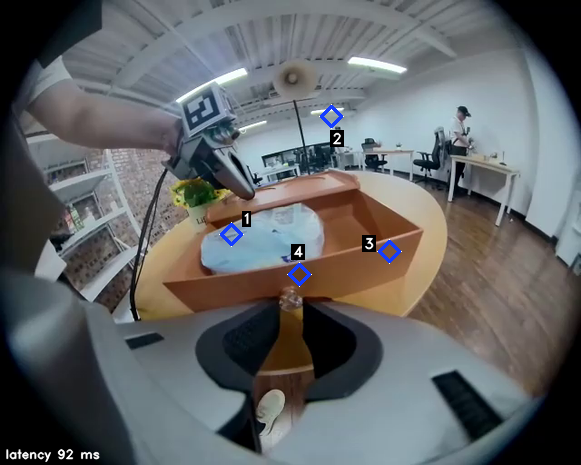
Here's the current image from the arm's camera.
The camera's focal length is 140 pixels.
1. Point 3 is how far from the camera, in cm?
That's 10.3 cm.
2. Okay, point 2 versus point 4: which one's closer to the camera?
Point 4, it seems.
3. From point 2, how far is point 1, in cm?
Best guess: 628.0 cm.
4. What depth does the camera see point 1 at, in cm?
13.7 cm from the camera.
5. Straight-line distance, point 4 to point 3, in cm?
Straight line: 8.1 cm.
